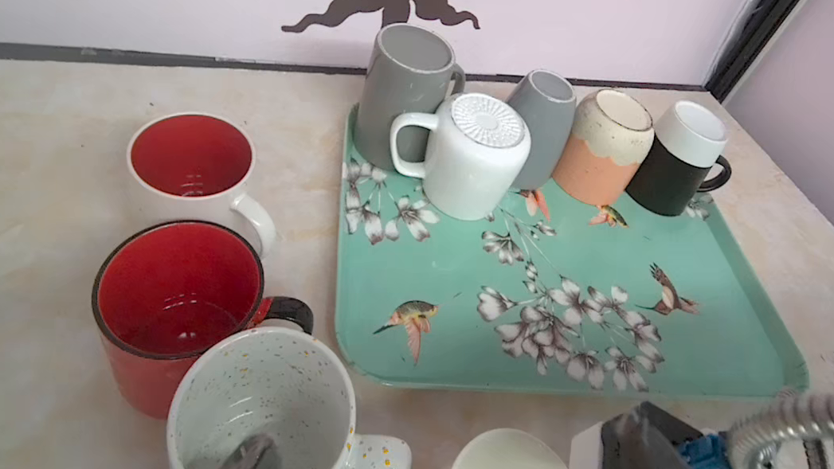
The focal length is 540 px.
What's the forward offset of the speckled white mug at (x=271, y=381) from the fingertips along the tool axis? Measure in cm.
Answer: 17.2 cm
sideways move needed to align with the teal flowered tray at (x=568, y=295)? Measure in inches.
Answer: right: 4.5 in
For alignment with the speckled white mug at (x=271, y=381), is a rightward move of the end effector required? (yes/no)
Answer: no
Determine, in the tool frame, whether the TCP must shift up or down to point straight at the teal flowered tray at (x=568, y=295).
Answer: down
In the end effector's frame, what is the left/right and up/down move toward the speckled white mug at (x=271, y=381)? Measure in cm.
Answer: left: 10.6 cm, down: 16.8 cm
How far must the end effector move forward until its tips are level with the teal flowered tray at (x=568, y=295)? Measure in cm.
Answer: 33.1 cm
